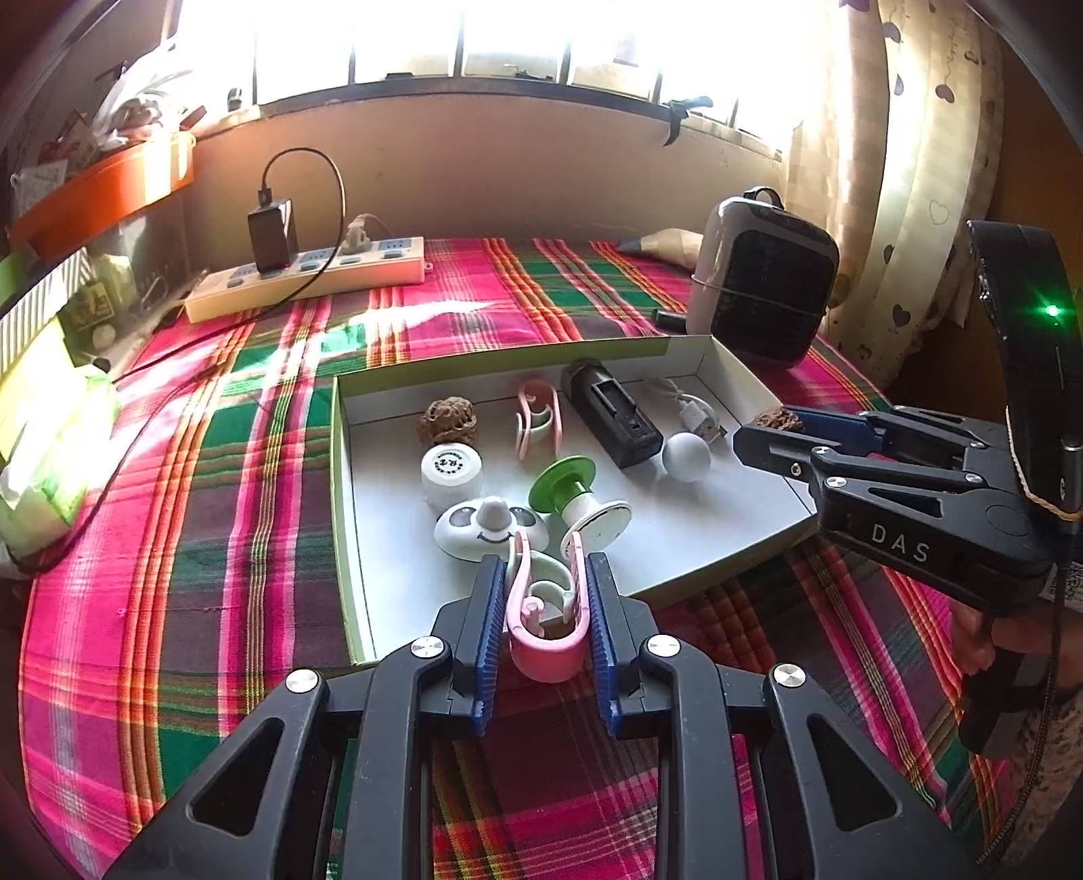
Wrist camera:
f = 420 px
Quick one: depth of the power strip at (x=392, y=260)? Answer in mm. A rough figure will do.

332 millimeters

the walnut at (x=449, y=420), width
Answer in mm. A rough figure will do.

28 millimeters

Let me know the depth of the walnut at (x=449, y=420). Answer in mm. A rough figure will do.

190 millimeters

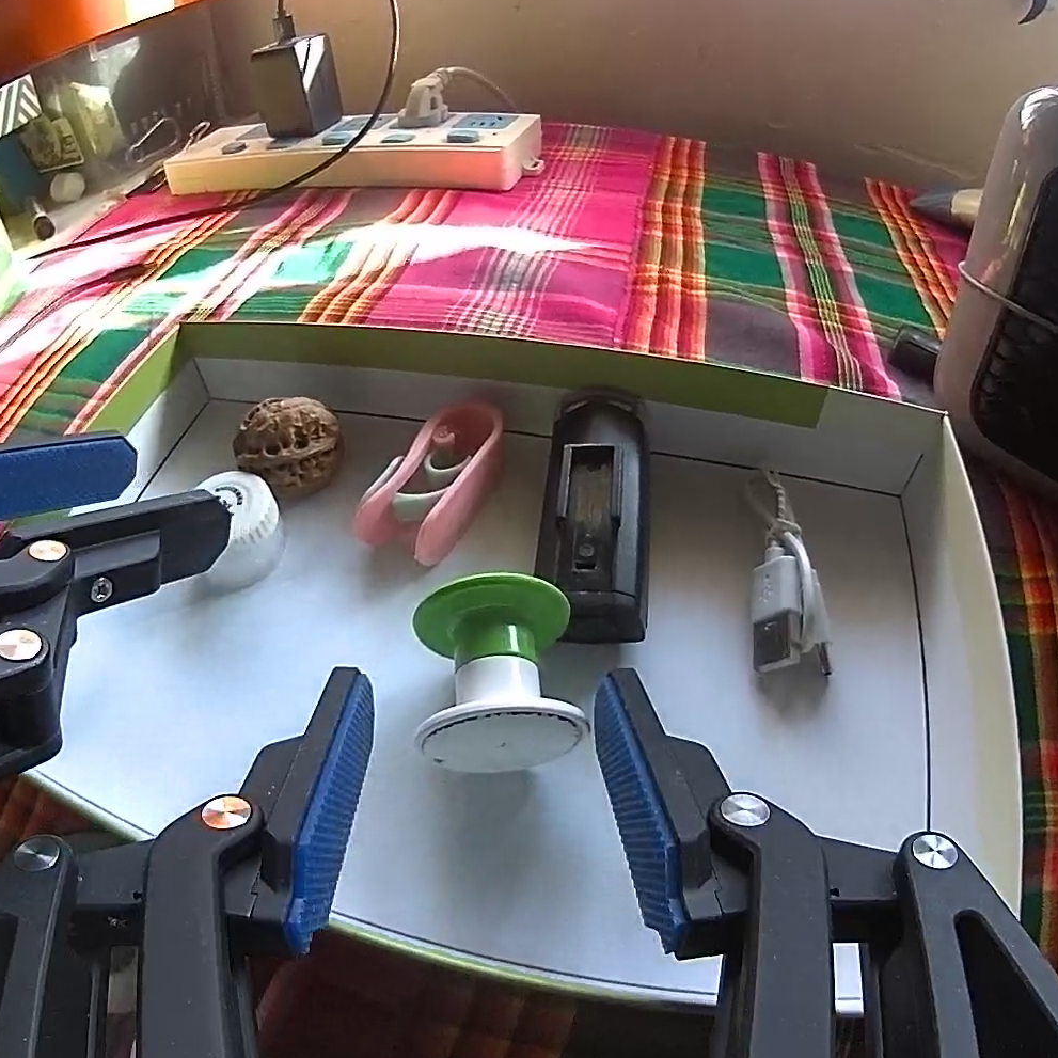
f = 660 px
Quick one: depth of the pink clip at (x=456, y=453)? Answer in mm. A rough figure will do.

178 millimeters

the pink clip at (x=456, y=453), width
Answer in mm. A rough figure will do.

24 millimeters

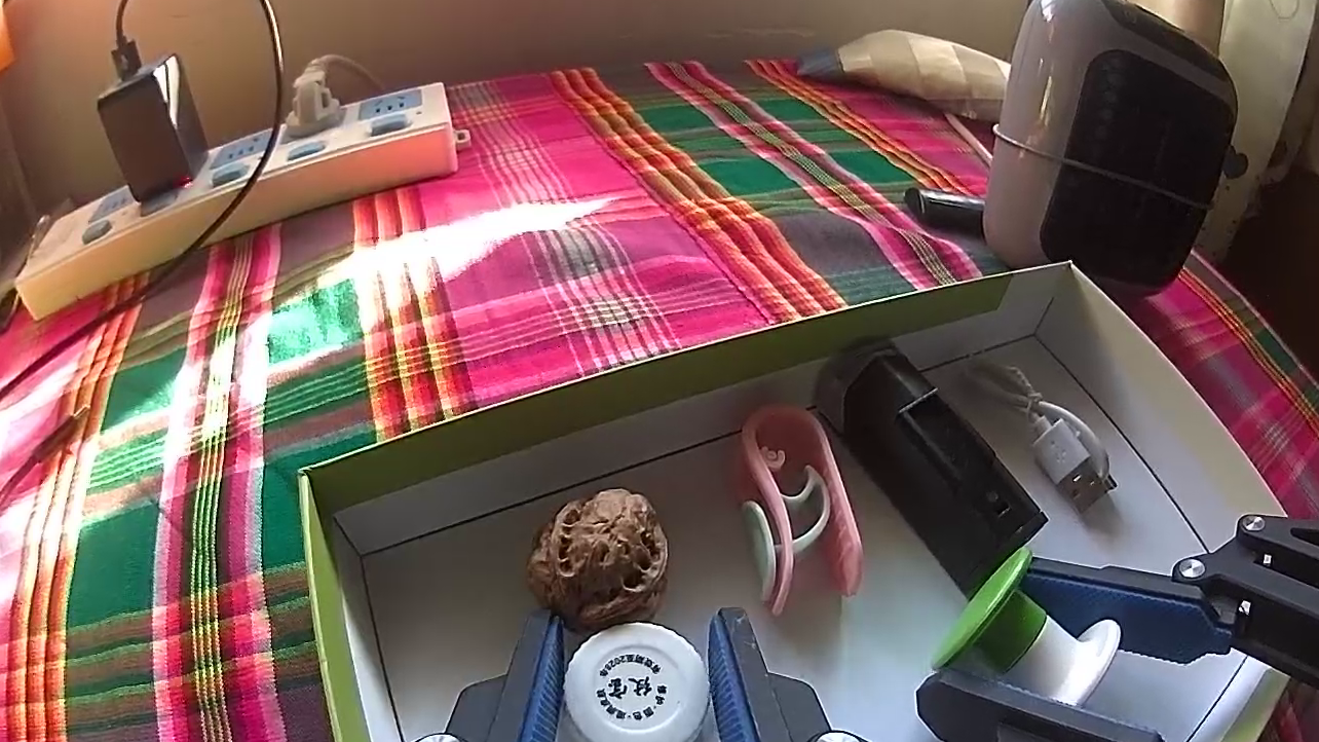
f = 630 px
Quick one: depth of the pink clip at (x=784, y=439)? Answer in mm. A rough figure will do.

148 millimeters

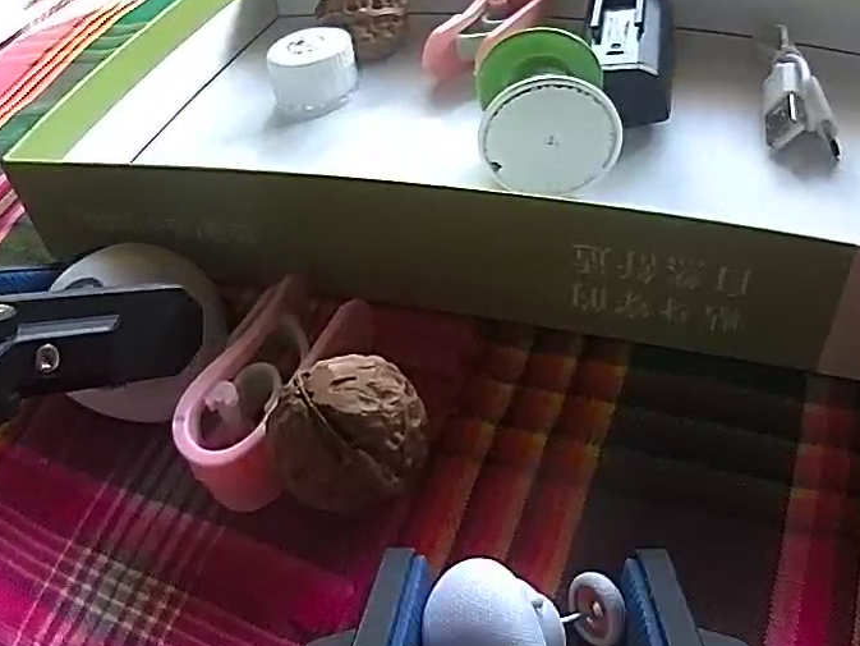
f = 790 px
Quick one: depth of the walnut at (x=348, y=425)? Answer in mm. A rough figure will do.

123 millimeters

